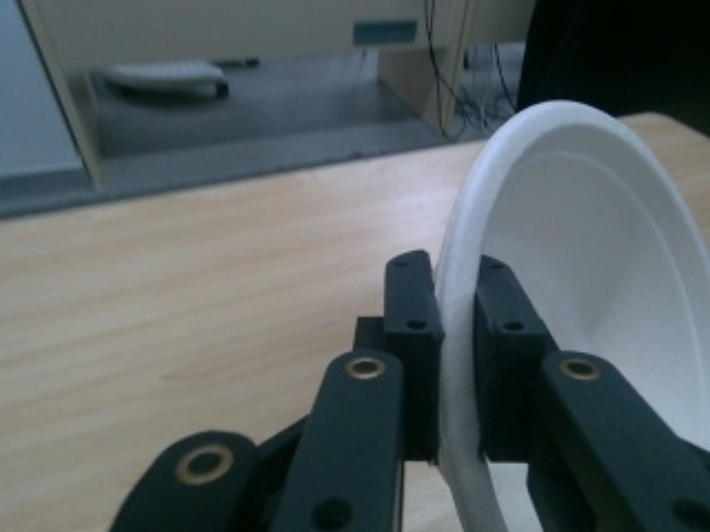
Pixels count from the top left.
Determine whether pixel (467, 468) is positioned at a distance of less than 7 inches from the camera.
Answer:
yep
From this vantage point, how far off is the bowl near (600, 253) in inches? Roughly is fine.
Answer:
Somewhere near 7 inches.
